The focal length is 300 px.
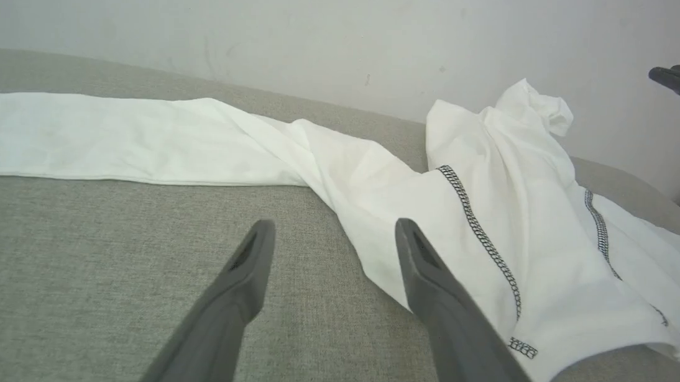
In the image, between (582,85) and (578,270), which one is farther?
(582,85)

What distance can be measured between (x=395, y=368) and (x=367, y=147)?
0.162m

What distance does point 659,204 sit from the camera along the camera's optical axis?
476mm

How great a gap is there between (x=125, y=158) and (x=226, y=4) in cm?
36.3

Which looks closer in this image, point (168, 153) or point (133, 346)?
point (133, 346)

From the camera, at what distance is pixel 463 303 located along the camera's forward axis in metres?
0.071

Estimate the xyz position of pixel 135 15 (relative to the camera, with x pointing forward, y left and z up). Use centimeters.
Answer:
(46.7, 31.0, 26.7)

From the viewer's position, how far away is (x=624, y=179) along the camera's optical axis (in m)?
0.517

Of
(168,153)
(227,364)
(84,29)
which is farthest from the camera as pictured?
(84,29)

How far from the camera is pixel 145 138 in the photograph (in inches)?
9.26

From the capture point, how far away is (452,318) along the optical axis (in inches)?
2.68

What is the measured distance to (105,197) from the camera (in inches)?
7.28

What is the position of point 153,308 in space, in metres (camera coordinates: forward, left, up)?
(0.143, 0.089, -0.056)

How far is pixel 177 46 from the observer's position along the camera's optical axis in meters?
0.497

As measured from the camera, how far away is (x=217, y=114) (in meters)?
0.279

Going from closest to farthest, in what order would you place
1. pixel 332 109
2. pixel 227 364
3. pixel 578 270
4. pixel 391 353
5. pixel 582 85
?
pixel 227 364
pixel 391 353
pixel 578 270
pixel 332 109
pixel 582 85

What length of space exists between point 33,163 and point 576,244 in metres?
0.363

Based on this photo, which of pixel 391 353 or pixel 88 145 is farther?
pixel 88 145

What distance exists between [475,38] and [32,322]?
621mm

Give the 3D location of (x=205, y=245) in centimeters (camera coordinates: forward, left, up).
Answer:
(17.6, 7.7, -3.2)

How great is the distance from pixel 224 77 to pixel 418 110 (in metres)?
0.353

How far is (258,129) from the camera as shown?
263 millimetres

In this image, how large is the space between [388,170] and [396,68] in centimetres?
37.0
